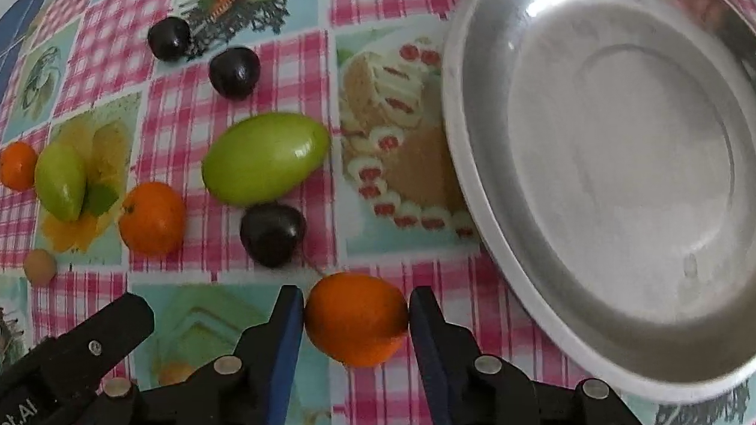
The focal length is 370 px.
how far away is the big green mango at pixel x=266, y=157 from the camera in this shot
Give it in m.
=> approximately 0.142 metres
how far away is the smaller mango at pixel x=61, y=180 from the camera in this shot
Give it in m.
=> approximately 0.176 metres
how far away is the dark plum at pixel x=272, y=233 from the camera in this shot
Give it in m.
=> approximately 0.146 metres
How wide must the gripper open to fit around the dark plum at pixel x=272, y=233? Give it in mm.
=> approximately 27 millimetres
